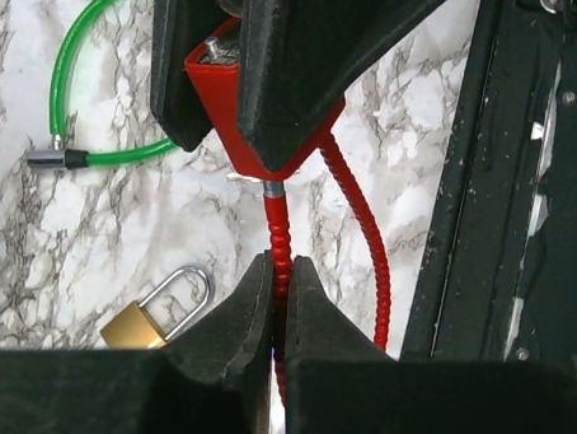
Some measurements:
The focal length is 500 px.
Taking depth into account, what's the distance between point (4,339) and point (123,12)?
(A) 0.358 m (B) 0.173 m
A
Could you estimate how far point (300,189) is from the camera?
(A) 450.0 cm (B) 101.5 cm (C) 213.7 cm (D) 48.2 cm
D
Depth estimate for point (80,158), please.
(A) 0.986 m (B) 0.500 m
B
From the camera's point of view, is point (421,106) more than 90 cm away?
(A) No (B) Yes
A
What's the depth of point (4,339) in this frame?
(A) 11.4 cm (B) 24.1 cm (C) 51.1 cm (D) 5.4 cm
C
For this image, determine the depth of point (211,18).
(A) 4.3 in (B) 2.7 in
A
